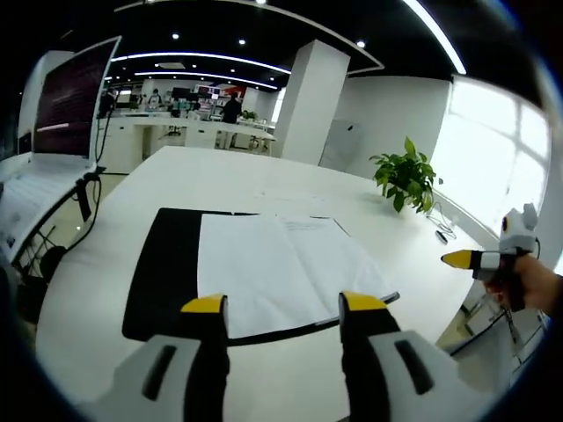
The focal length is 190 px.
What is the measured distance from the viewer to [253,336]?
0.648ft

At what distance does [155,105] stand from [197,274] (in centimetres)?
602.1

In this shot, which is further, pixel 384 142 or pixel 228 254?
pixel 384 142

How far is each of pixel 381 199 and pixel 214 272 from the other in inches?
39.98

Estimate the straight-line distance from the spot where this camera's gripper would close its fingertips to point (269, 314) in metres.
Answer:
0.144

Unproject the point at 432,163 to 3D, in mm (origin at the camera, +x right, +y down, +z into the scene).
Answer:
(1986, -635, 1819)

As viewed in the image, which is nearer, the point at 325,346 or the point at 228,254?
the point at 325,346

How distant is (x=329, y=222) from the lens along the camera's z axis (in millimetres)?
516

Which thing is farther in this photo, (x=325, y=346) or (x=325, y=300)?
(x=325, y=300)

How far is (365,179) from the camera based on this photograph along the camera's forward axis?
55.19 inches

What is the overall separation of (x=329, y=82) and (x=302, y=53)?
0.784m

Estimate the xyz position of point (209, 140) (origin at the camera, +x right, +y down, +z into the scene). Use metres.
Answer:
(-0.924, -0.884, 2.077)

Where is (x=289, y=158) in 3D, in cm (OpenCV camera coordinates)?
(10.3, -84.5, 293.2)

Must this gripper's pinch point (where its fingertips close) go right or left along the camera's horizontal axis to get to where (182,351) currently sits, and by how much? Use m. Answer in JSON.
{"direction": "left", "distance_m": 0.042}

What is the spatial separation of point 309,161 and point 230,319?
309.4 cm

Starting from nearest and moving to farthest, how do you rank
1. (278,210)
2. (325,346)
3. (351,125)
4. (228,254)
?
1. (325,346)
2. (228,254)
3. (278,210)
4. (351,125)

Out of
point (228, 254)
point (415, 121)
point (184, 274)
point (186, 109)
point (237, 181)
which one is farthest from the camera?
point (186, 109)

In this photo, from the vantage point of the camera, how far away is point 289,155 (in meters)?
2.896

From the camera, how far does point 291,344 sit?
0.650 feet

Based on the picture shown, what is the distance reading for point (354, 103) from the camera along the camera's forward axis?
3.142 meters

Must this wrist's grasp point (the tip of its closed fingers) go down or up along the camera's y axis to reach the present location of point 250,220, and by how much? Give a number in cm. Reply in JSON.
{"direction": "up", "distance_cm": 3.6}

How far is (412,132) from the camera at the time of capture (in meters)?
2.076

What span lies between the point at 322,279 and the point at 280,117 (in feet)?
10.349

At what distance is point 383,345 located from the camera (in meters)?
0.050

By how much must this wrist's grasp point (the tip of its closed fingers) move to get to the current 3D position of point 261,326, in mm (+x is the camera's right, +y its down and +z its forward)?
(-32, 95, 94)

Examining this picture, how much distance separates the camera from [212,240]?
0.338m

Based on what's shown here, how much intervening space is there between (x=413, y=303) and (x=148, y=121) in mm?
2936
